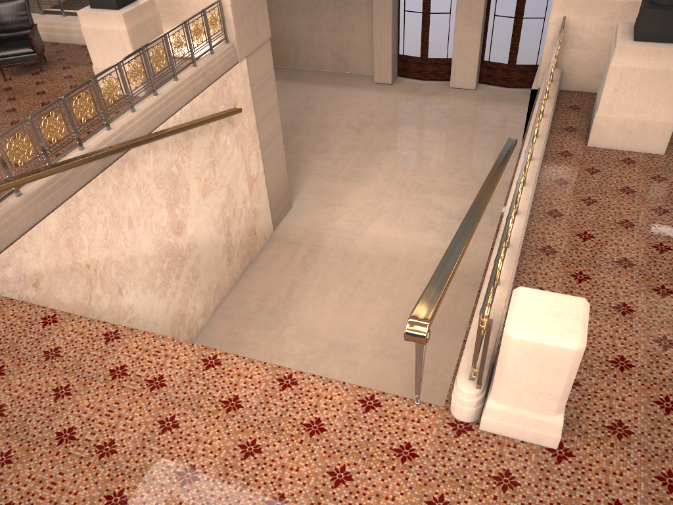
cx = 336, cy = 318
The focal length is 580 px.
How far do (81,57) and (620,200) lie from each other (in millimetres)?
7611

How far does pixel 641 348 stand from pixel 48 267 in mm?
5109

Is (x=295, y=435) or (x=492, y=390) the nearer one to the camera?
(x=492, y=390)

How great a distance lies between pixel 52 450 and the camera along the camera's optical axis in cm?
349

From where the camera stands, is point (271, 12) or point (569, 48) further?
point (271, 12)

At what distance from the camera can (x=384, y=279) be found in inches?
357

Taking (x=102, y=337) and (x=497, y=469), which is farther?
(x=102, y=337)

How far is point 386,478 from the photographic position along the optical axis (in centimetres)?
323

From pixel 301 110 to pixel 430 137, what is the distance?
10.8ft

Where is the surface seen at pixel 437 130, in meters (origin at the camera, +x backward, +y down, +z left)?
(-12.58, -4.09, -2.19)

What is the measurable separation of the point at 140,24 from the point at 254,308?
3.99 m

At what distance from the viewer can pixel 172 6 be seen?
25.5ft

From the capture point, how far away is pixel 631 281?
14.1ft

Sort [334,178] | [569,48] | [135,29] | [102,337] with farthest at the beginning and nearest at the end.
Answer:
[334,178] > [135,29] > [569,48] > [102,337]

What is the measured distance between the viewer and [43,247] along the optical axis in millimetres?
5427

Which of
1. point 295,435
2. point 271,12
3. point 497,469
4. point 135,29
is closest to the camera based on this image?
point 497,469

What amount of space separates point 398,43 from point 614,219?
11076mm

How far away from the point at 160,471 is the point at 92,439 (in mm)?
530

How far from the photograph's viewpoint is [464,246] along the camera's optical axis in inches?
153

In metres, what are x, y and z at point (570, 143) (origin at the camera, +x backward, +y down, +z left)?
(-5.84, -1.77, -2.36)

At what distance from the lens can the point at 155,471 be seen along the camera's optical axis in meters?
3.35

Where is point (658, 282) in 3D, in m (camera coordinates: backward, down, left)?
(-4.27, -0.27, -2.38)

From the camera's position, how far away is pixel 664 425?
3.38 meters
